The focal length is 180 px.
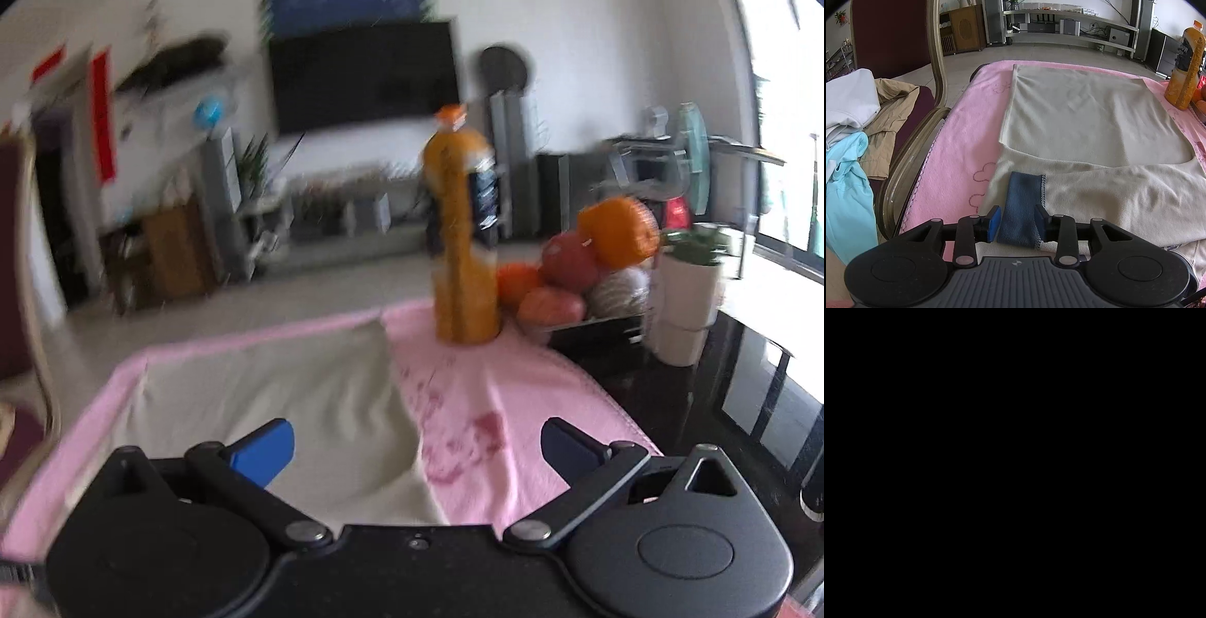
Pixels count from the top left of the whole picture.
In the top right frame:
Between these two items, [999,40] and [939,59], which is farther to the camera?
[999,40]

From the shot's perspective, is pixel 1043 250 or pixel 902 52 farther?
pixel 902 52

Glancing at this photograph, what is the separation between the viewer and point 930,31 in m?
0.28

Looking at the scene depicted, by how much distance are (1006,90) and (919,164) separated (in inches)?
9.76

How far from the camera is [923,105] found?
12.13 inches

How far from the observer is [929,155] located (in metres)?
0.27

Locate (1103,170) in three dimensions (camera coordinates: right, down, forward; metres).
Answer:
(0.116, 0.004, 0.219)

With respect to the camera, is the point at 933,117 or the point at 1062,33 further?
the point at 1062,33

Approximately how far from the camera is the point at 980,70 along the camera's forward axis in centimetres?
46.1

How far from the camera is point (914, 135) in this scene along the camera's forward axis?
0.27m

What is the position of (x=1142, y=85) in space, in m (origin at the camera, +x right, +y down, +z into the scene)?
(0.386, -0.254, 0.400)

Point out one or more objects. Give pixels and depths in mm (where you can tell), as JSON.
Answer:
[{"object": "pink towel", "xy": [959, 152], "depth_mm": 267}, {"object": "chair", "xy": [940, 71], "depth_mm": 346}, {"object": "cream garment", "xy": [1087, 123], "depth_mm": 292}, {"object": "orange juice bottle", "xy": [1185, 71]}, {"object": "blue cuff", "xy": [1023, 201], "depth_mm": 196}]

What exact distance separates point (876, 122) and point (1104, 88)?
502 millimetres

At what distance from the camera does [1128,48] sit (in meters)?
1.47

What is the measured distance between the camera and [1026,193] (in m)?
0.20

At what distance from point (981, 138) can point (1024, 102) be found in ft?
0.40

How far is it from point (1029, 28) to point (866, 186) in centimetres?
232.6

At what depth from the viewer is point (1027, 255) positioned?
0.17 m
